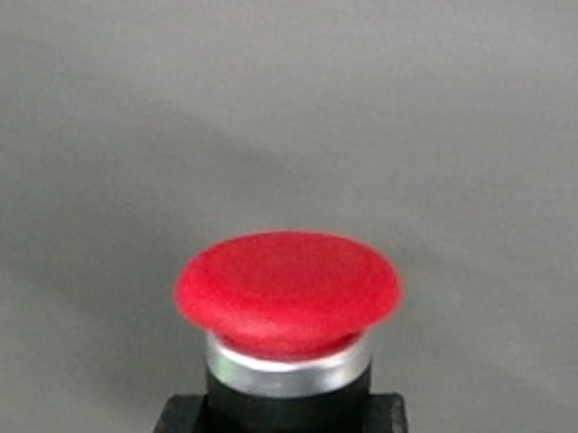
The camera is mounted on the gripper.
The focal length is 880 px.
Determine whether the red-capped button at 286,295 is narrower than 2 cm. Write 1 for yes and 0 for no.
0
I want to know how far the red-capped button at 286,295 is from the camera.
Roughly 0.135 m.
